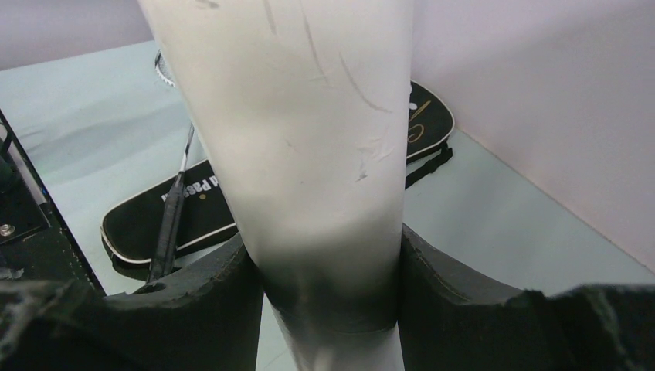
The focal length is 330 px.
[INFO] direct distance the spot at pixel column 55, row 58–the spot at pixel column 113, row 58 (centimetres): 12.0
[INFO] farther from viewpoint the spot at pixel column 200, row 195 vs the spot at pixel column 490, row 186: spot at pixel column 490, row 186
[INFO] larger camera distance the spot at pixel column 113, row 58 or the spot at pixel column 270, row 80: spot at pixel column 113, row 58
